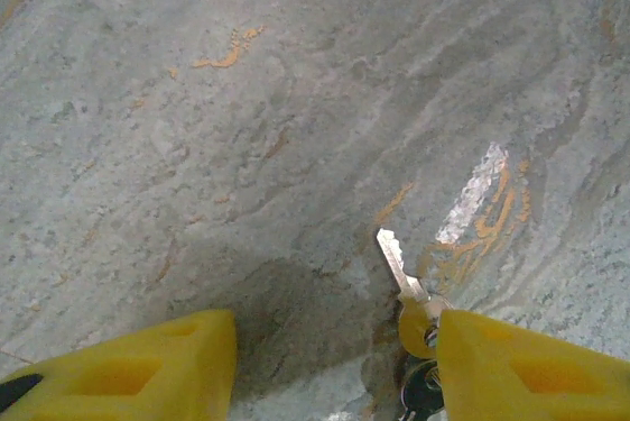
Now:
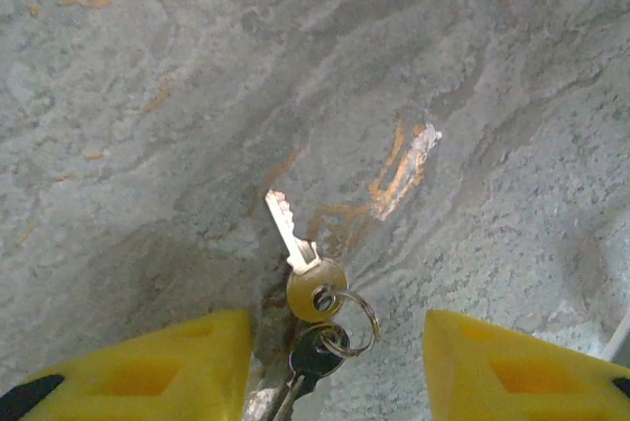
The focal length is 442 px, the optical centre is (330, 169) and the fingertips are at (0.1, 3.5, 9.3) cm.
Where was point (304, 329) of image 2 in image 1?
[415, 365]
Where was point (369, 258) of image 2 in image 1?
[477, 294]
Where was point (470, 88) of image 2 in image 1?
[575, 122]
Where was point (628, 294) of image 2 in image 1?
out of view
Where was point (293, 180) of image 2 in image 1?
[401, 218]
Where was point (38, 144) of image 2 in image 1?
[175, 190]
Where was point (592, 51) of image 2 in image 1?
out of view
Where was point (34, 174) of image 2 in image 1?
[171, 217]
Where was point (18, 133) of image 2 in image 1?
[159, 181]
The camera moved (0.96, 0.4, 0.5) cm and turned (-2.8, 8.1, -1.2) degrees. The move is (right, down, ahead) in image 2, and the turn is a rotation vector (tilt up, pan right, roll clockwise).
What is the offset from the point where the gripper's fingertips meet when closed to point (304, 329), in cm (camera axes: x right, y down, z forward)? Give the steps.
Match in image 1: (415, 365)
Lens distortion: small
Corrected for the turn = (415, 365) rotated by (2.8, -8.1, 1.2) degrees = (347, 338)
Parallax in x = 347 - 304 = 43 px
Pixels from centre = 347 - 330 = 17 px
Depth = (focal length · move right - pixels from centre · move ahead) / parallax = (442 · 0.96 - 17 · 0.5) / 43 = (424.32 - 8.5) / 43 = 415.82 / 43 = 9.7 cm
Right of the camera = (x - centre x) · depth / focal length = (304 - 330) · 9.7 / 442 = -0.6 cm
Down from the camera = (y - centre y) · depth / focal length = (329 - 169) · 9.7 / 442 = 3.5 cm
Offset = (right, down, depth) - fingertips = (-0.6, 3.5, 9.7) - (0.1, 3.5, 9.3) = (-0.7, 0.0, 0.4) cm
If I closed now, would that point be between the fingertips? yes
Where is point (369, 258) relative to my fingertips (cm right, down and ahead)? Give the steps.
Match in image 1: (477, 294)
Lens distortion: small
Corrected for the turn = (477, 294) rotated by (2.8, -8.1, 1.2) degrees = (407, 269)
Parallax in x = 407 - 369 = 38 px
Pixels from centre = 407 - 330 = 77 px
Depth = (focal length · move right - pixels from centre · move ahead) / parallax = (442 · 0.96 - 77 · 0.5) / 38 = (424.32 - 38.5) / 38 = 385.82 / 38 = 10.2 cm
Right of the camera = (x - centre x) · depth / focal length = (369 - 330) · 10.2 / 442 = 0.9 cm
Down from the camera = (y - centre y) · depth / focal length = (258 - 169) · 10.2 / 442 = 2.1 cm
Offset = (right, down, depth) - fingertips = (0.9, 2.1, 10.2) - (0.1, 3.5, 9.3) = (0.8, -1.4, 0.9) cm
If I closed now, would that point be between the fingertips? maybe
